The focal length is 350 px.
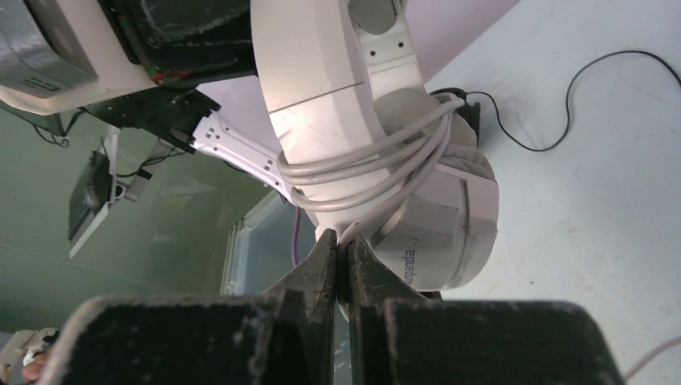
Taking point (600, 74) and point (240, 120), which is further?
point (240, 120)

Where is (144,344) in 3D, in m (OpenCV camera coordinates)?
(-0.019, 0.014, 0.032)

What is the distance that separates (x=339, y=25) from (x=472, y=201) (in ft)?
0.317

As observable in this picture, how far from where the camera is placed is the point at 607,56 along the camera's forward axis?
411 mm

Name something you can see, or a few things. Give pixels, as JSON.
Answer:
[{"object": "grey cable", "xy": [377, 164]}]

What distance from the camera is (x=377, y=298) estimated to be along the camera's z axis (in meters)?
0.075

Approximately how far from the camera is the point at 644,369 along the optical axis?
0.900 ft

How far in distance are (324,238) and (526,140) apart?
411 mm

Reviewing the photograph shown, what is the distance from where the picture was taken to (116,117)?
0.241 meters

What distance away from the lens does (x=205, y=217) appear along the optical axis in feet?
3.674

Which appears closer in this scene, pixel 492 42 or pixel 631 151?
pixel 631 151

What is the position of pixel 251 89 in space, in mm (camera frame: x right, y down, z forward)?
(-189, -214, 711)

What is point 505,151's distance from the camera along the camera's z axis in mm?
461

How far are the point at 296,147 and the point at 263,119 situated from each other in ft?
2.167

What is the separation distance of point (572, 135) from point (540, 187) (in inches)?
2.83

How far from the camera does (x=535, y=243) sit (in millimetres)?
380

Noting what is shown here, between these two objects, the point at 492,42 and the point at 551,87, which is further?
the point at 492,42

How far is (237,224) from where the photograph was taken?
3.462 feet
